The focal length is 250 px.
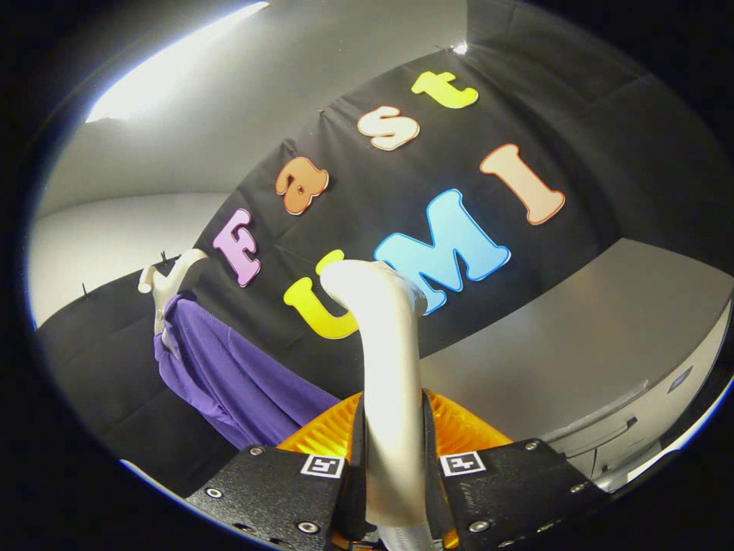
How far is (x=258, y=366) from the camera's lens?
339mm

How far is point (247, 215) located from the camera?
964 mm

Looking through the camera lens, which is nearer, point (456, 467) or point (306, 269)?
point (456, 467)

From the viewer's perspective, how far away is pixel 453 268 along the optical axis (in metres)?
0.722

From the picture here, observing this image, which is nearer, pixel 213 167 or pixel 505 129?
pixel 505 129

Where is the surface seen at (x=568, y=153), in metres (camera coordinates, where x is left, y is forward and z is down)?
(-0.560, 0.456, -0.419)

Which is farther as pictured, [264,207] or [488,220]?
[264,207]

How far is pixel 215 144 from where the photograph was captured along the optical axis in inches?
71.33

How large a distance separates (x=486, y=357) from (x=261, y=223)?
0.950 metres

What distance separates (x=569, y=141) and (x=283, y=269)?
1.101 metres

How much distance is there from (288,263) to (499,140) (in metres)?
0.890

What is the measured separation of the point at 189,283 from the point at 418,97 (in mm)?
926

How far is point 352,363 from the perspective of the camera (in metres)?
0.861

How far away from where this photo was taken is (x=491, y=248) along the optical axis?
2.190 feet

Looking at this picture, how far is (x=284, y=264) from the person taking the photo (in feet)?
3.072

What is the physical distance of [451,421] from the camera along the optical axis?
89 millimetres

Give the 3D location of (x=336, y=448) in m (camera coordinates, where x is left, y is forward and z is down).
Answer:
(0.014, 0.076, 0.077)
